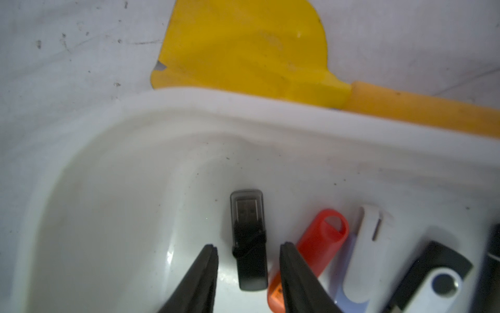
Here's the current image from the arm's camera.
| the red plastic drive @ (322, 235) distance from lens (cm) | 9 |
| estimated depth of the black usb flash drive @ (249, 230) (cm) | 10 |
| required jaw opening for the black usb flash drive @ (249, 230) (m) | 0.02 |
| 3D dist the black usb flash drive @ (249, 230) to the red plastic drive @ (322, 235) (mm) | 40 |
